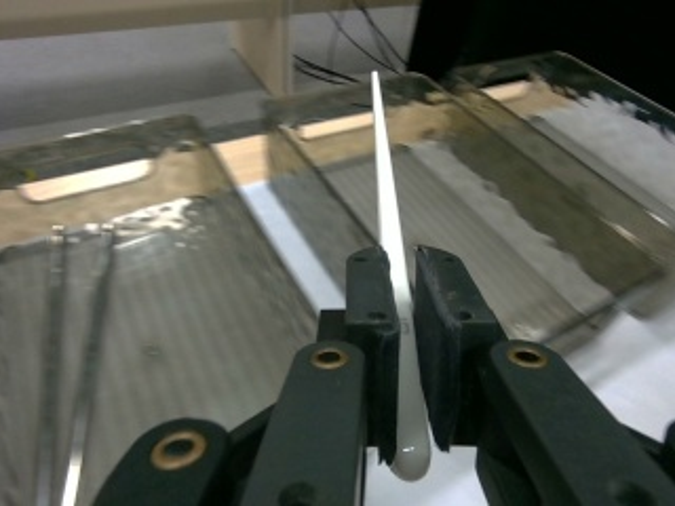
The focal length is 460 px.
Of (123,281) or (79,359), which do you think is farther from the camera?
(123,281)

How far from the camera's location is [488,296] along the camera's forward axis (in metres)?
0.33

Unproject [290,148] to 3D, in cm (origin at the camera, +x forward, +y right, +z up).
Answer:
(32.2, -3.3, 7.3)

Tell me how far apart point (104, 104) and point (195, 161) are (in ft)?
5.23

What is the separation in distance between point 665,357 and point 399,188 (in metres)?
0.24

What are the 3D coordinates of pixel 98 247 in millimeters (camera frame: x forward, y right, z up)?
(338, -172, 4)

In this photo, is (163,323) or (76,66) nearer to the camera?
(163,323)

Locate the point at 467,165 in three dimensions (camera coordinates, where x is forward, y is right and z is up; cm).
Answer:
(38.9, 11.2, 7.6)

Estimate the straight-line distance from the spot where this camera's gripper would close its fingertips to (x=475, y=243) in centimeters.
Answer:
27.4

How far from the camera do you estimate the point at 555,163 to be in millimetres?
347

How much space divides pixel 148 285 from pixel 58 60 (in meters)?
2.02

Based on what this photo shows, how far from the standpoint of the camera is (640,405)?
27.9 cm

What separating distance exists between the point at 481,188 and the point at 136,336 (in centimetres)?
28.3

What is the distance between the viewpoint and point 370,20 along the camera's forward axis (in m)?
1.82

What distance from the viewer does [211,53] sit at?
6.688 ft

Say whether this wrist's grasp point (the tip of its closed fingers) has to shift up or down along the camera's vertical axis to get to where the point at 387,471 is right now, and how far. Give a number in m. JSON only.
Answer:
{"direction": "down", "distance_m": 0.110}

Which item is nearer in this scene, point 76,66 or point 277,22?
point 277,22

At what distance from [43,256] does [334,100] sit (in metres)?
0.25

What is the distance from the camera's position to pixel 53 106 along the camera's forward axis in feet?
5.43

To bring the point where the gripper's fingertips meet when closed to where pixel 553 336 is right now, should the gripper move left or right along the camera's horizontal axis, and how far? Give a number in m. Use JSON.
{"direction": "right", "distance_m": 0.091}

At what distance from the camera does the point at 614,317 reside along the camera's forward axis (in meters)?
0.31

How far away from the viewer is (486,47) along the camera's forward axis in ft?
4.27

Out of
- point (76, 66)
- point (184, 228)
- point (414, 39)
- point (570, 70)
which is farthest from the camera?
point (76, 66)

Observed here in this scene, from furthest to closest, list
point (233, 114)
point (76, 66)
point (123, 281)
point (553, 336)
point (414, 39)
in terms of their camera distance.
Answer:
1. point (76, 66)
2. point (233, 114)
3. point (414, 39)
4. point (123, 281)
5. point (553, 336)

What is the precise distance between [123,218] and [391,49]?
70.10 inches

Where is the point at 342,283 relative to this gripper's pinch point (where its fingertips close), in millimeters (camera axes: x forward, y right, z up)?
(206, -12, -14)

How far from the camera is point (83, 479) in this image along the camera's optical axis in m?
0.23
